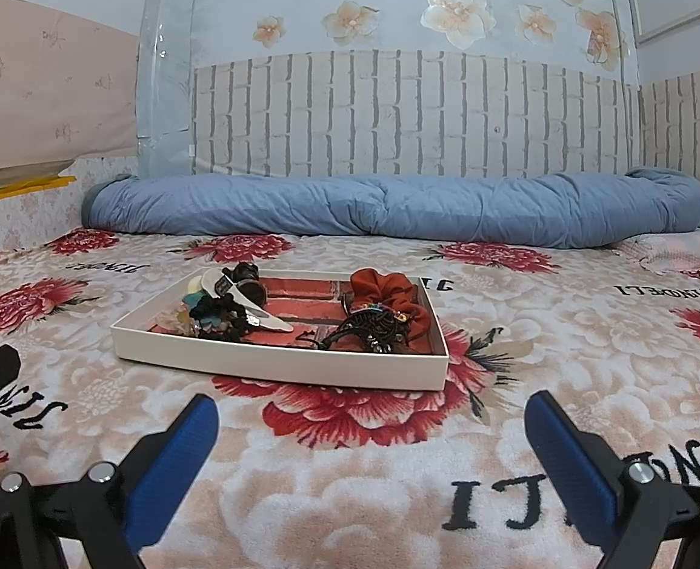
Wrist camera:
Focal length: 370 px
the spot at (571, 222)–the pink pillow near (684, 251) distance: 14 inches
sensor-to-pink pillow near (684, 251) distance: 27 inches
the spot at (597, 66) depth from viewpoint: 41 inches
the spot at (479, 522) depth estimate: 7 inches
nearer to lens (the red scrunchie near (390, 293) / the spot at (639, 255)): the red scrunchie near (390, 293)
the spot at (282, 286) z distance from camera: 21 inches
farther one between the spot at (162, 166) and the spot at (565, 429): the spot at (162, 166)
